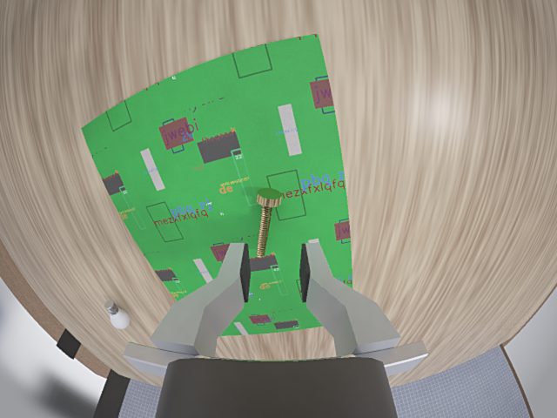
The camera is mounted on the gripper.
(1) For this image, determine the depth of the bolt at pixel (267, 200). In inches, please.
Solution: 4.0 in.
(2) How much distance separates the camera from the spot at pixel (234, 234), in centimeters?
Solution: 12.6 cm.
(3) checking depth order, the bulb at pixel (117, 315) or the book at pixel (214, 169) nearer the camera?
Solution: The book.
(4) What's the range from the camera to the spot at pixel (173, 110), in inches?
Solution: 3.6 in.
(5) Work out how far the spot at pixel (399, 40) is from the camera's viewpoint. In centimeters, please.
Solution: 8.2 cm.
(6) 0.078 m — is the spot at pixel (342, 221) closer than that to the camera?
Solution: No.
